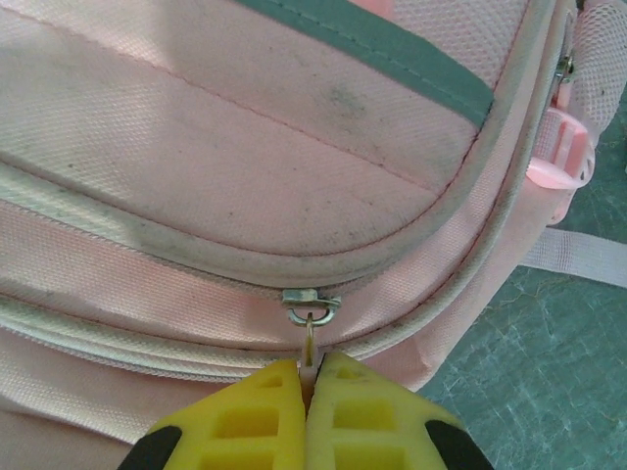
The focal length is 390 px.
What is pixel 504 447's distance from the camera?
19.3cm

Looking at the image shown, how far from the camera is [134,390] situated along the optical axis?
0.376ft

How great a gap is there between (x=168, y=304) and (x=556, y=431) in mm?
214

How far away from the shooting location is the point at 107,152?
0.082 meters

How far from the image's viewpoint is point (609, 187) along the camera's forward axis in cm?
24.3

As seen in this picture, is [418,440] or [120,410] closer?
[418,440]

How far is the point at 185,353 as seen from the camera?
0.100 metres

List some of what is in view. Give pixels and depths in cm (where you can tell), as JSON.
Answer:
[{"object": "slider", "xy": [312, 301], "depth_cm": 9.2}, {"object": "bag", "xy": [245, 146]}]

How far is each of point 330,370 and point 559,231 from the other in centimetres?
19.9

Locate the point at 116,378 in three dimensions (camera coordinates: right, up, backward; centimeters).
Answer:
(-5.7, -4.2, -11.3)

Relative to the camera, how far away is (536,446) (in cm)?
19.6

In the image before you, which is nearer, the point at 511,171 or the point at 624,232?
the point at 511,171

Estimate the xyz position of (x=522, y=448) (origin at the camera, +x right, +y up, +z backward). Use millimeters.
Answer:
(109, -109, -195)

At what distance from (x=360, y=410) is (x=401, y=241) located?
0.137ft

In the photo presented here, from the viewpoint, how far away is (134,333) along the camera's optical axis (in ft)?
0.325

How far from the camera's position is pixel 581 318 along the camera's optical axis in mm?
221

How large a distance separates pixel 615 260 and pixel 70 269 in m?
0.281
